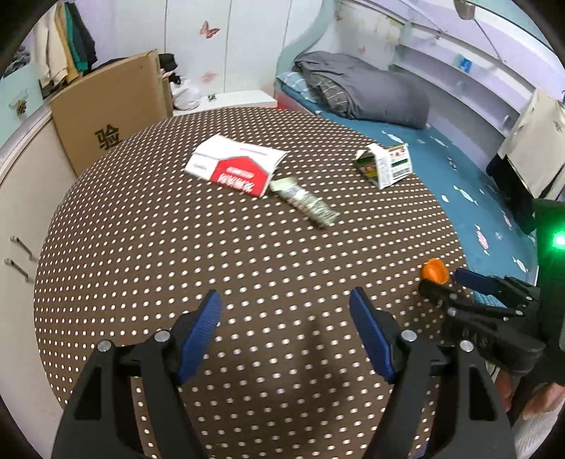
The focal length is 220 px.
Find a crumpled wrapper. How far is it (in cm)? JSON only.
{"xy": [304, 201], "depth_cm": 21.7}
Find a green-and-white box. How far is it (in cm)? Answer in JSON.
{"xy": [387, 164], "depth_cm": 25.2}
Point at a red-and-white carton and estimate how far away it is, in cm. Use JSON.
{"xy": [235, 166], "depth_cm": 22.6}
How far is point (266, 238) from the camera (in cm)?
19.6
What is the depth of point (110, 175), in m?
0.226
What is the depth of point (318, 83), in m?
1.016
